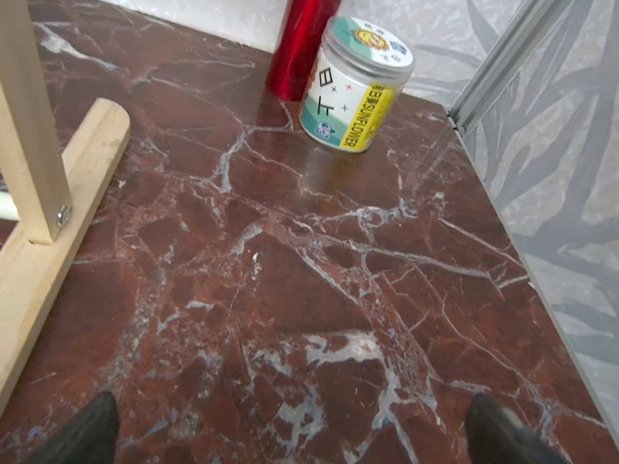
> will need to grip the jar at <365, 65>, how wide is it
Around 3.0 in
